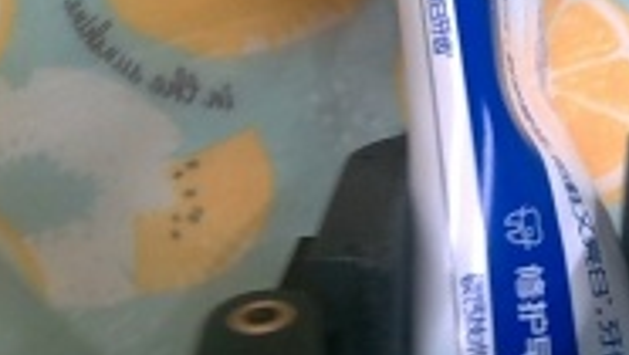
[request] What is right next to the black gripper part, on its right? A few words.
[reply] A blue-and-white toothpaste tube
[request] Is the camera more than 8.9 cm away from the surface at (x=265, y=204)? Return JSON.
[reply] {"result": true}
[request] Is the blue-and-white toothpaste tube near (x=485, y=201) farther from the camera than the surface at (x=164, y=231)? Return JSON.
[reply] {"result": false}
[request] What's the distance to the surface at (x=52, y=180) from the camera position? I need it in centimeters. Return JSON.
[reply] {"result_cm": 12.4}
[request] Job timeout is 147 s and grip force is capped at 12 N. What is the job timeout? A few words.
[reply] 147 s
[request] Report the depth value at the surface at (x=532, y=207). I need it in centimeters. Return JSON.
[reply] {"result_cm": 7.7}
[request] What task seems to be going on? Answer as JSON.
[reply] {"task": "handling a toothpaste tube with a gripper"}
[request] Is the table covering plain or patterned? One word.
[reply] Patterned
